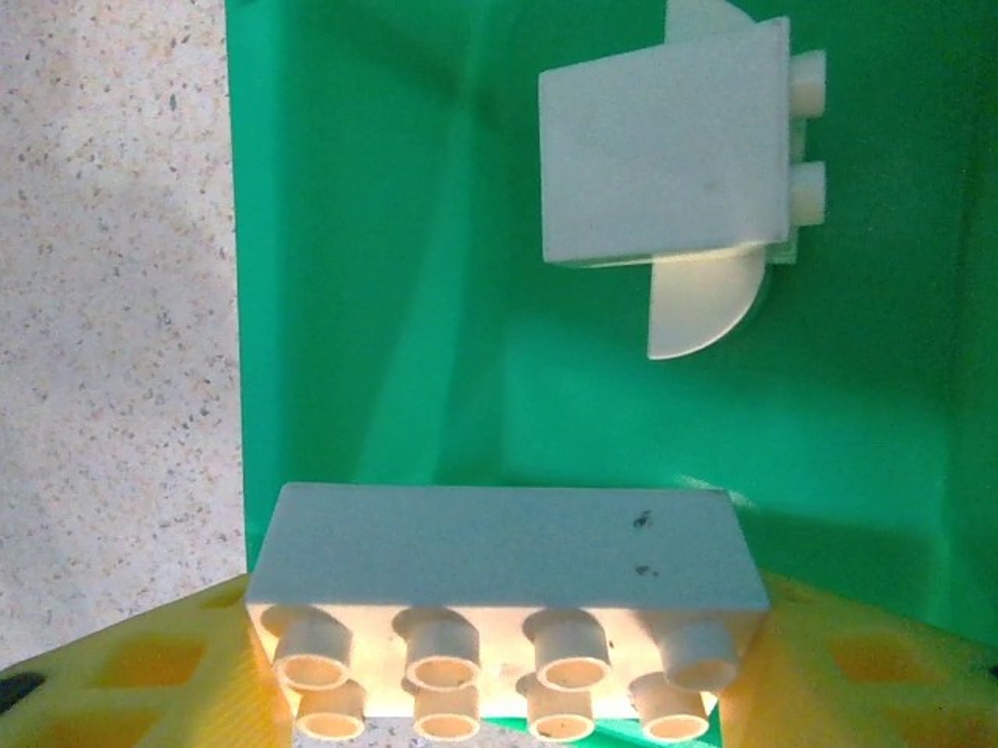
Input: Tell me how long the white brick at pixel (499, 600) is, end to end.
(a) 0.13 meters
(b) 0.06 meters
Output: b
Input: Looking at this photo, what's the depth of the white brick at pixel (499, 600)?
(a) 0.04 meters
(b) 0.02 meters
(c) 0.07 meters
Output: c
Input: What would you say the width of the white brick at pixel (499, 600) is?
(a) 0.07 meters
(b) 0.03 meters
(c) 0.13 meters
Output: b
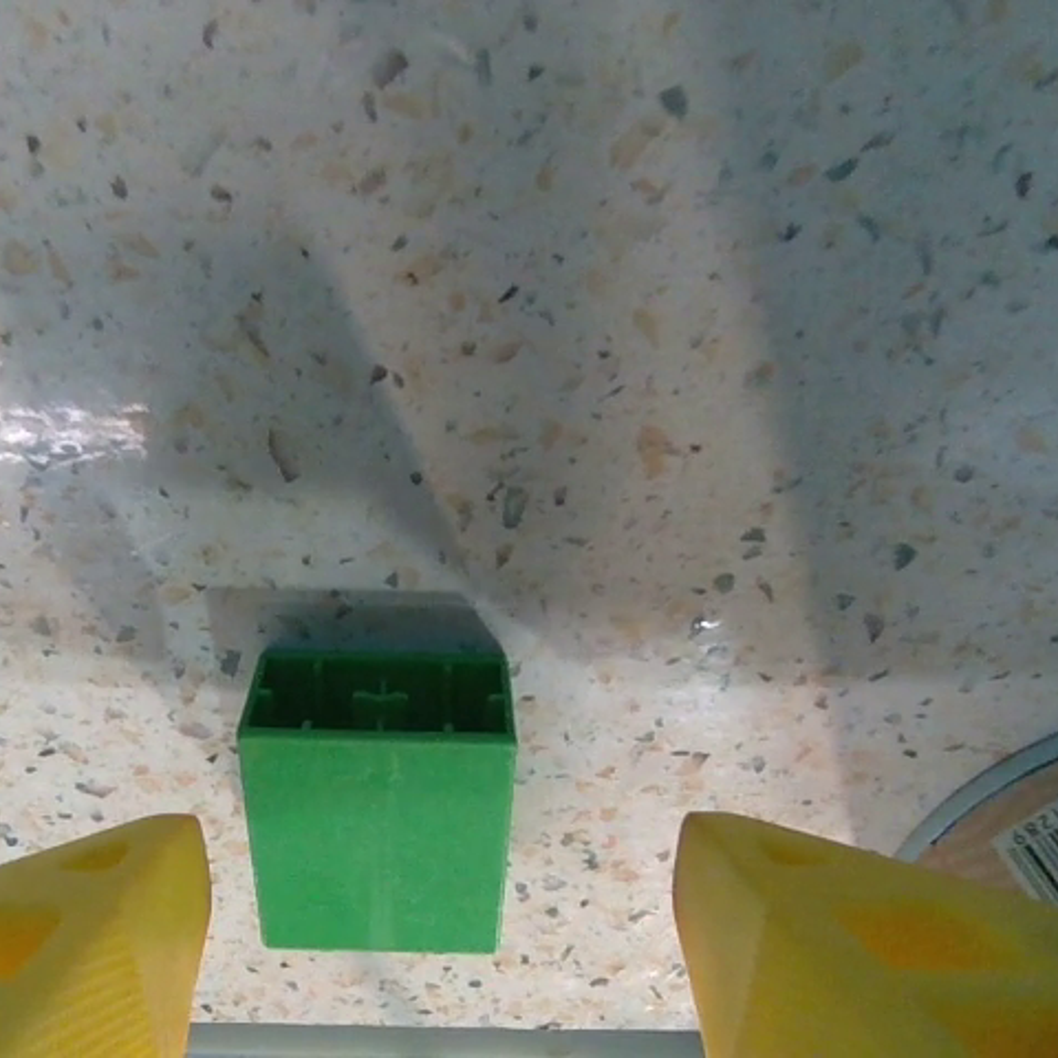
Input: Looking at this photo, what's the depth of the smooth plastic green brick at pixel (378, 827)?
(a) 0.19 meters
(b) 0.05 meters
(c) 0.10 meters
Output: c
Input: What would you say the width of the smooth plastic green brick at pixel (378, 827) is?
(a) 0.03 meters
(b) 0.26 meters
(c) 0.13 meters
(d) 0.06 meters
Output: a
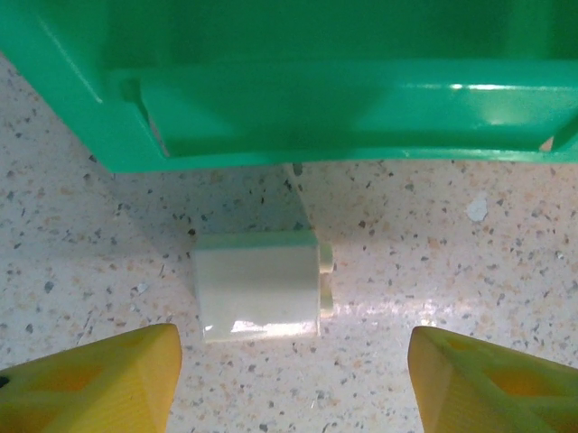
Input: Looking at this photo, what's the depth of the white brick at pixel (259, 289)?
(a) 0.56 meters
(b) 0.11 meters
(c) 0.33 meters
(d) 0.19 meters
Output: b
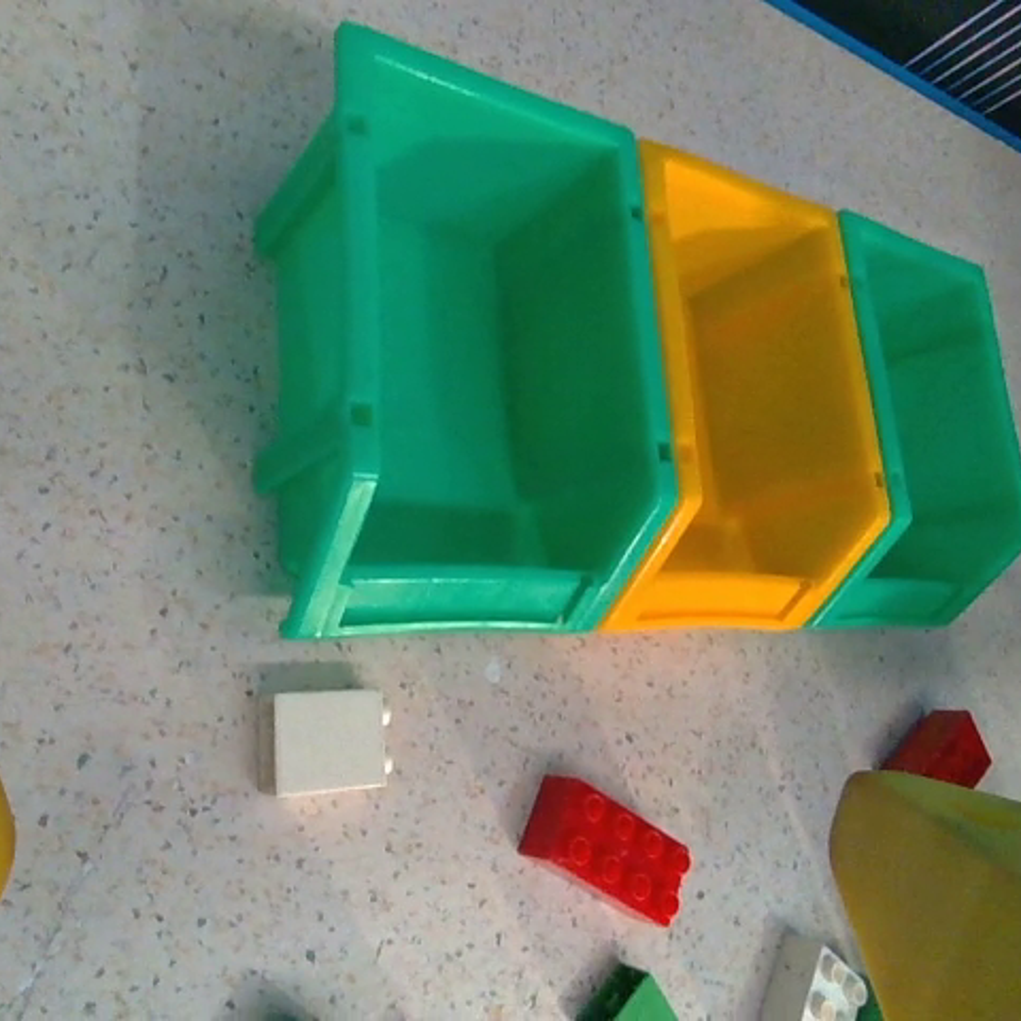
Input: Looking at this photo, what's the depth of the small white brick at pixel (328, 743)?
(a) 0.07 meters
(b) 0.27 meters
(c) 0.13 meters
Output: b
